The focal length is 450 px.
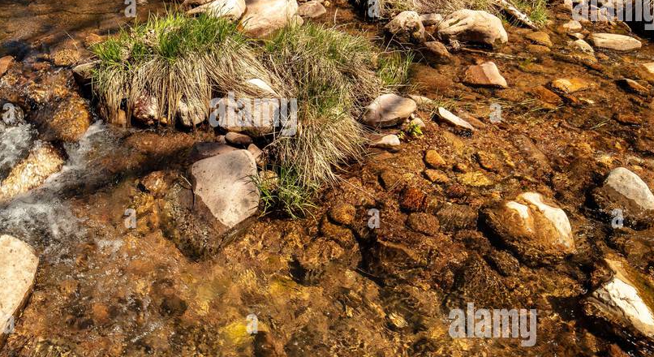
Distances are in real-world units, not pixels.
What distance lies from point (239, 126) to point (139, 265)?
1.59 metres

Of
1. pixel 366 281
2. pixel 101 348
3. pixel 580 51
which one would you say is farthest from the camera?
pixel 580 51

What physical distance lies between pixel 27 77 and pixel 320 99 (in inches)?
128

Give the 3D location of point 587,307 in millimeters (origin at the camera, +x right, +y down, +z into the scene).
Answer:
(1540, 768, 3107)

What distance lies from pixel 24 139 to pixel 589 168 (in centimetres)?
506

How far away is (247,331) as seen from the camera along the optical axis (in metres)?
2.78

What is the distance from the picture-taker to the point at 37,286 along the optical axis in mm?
2754

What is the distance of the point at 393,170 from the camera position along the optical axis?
157 inches

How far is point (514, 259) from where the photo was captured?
339cm

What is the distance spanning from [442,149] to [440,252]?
1.19 m

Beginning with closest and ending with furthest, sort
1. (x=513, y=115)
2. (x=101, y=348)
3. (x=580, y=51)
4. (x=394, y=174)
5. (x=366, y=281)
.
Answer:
(x=101, y=348)
(x=366, y=281)
(x=394, y=174)
(x=513, y=115)
(x=580, y=51)

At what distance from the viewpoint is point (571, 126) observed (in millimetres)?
4757

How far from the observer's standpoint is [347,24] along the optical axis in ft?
20.5

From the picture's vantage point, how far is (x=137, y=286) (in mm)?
2904

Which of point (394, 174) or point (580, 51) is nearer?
point (394, 174)

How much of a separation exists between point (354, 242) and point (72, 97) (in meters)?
3.20

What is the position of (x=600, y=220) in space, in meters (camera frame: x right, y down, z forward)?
(1.97, 0.29, 3.76)

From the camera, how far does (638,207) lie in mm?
3836

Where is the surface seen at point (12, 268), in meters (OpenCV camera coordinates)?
(-2.01, 0.58, 2.65)

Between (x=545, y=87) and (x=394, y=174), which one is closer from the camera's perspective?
(x=394, y=174)

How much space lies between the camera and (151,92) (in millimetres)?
4137

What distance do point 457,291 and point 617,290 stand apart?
903 millimetres

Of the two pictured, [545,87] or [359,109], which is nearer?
[359,109]
